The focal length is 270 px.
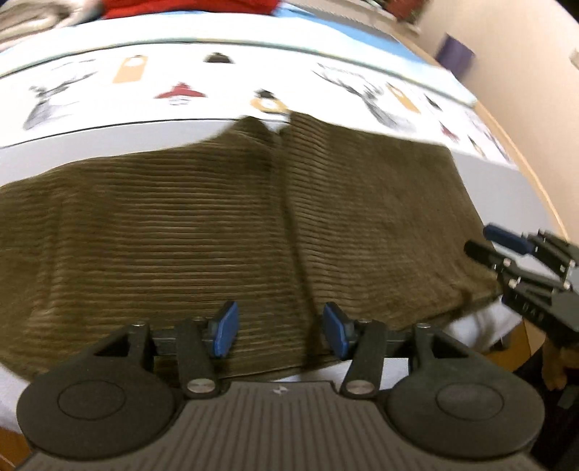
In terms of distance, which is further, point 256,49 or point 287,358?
point 256,49

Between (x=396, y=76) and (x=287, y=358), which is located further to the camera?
(x=396, y=76)

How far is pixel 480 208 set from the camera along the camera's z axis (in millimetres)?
402

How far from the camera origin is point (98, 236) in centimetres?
17.1

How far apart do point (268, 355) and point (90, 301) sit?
0.431ft

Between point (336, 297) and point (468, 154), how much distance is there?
565 millimetres

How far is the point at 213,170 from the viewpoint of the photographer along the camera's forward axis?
23.8 cm

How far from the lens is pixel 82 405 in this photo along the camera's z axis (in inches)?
1.63

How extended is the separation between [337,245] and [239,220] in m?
0.087

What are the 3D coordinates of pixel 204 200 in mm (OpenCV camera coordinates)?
(-68, -36, 223)

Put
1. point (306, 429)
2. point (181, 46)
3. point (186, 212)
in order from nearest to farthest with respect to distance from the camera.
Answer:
1. point (306, 429)
2. point (186, 212)
3. point (181, 46)

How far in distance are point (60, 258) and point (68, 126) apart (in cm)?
22.2

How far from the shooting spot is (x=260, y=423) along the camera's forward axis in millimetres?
48

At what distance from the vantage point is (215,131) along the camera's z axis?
29.9 centimetres

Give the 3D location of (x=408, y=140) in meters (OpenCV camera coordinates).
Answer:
(0.164, -0.135, 0.307)

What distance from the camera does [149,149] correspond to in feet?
0.851

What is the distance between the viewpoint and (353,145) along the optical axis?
27.6cm

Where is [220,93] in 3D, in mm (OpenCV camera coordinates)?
(-92, -221, 346)

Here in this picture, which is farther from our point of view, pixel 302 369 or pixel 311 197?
pixel 311 197

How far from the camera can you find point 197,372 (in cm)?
6.6

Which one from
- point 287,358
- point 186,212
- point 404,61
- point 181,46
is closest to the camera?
point 287,358

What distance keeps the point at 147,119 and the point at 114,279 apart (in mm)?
222

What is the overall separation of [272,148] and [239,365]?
20.5cm
